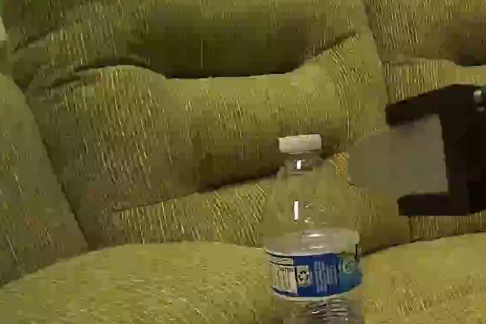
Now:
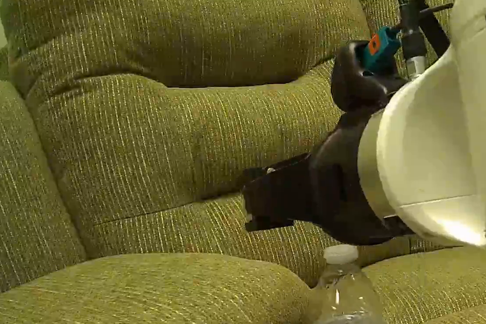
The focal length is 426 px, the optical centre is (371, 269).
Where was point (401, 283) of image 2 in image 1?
[402, 271]
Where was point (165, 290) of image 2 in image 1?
[167, 277]
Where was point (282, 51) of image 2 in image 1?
[281, 41]
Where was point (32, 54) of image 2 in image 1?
[31, 47]
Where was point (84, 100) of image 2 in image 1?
[83, 92]
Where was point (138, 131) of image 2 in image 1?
[139, 123]
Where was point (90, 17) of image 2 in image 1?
[88, 9]
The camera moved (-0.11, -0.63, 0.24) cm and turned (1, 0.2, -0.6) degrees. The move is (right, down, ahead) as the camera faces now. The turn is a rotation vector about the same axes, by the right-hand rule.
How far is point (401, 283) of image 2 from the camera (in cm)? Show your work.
Same point in image 1: (402, 271)
Lens distortion: small
Without the rotation = (402, 271) rotated by (-1, -0.2, 0.6) degrees = (400, 279)
Shift in y = 279 - 283 = -4 px, too small to triangulate
Estimated depth ~ 71.9 cm
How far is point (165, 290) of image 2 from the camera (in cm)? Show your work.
Same point in image 1: (167, 277)
Lens distortion: too large to triangulate
Estimated depth ~ 38.3 cm
